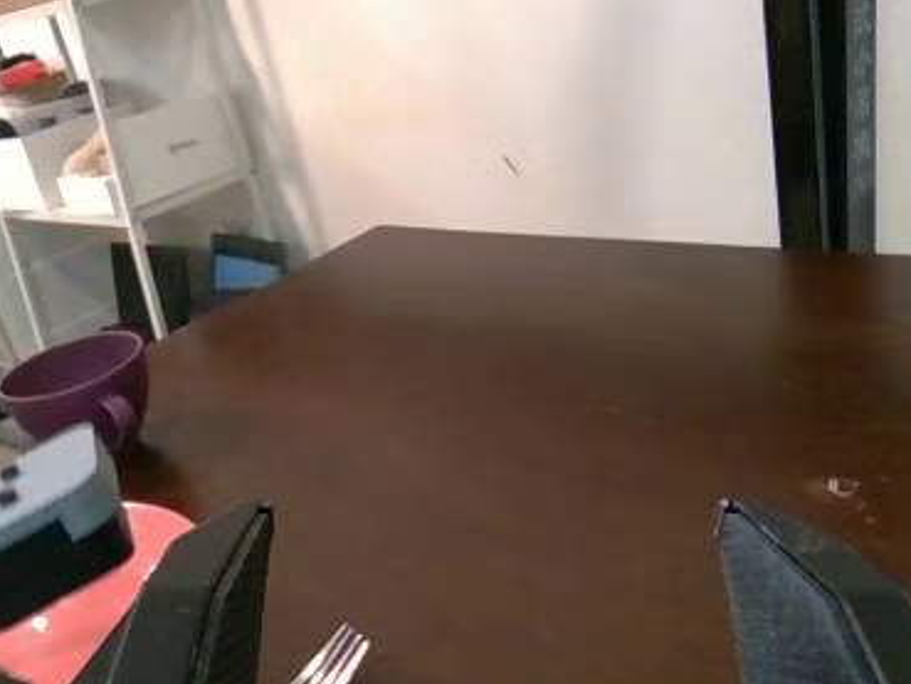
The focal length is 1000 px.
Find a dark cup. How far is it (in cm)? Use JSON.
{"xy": [72, 396], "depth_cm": 58.1}
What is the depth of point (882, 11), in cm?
68.5
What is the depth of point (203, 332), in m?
0.848
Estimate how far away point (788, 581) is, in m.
0.090
